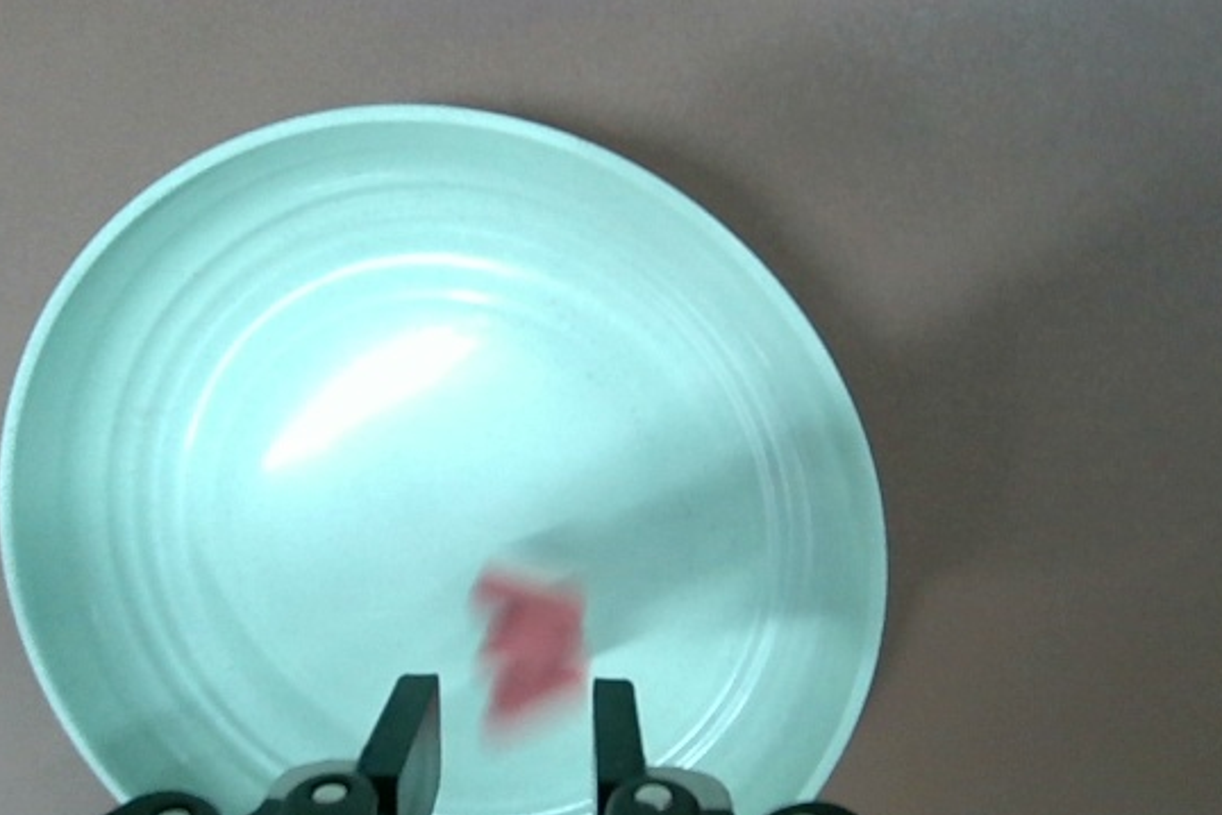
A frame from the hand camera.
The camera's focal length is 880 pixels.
Question: In this image, is the blurred red letter narrower than 1 cm? Return JSON.
Answer: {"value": false}

Question: Please tell me the depth of the green plate as seen from the camera. Measure in cm. No need to be exact. Return JSON.
Answer: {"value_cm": 22}

